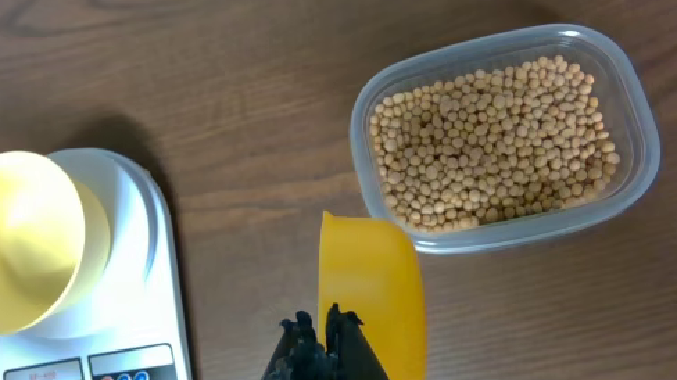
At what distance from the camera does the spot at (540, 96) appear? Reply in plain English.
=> The image puts the spot at (540, 96) at a depth of 28.8 cm.
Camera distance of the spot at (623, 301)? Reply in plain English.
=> The distance between the lens and the spot at (623, 301) is 30.3 cm.
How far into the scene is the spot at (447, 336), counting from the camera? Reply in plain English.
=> The estimated depth of the spot at (447, 336) from the camera is 31.2 cm.
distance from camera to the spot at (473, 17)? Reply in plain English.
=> The range from the camera to the spot at (473, 17) is 35.4 cm.
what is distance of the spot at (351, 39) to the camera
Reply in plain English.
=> The spot at (351, 39) has a depth from the camera of 36.4 cm.
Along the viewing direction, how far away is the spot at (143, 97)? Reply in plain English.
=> Relative to the camera, the spot at (143, 97) sits at a depth of 37.7 cm.
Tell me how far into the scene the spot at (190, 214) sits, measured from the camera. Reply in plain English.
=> From the viewpoint of this photo, the spot at (190, 214) is 35.1 cm away.
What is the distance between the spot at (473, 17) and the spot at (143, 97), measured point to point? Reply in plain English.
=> The direct distance between the spot at (473, 17) and the spot at (143, 97) works out to 27.8 cm.
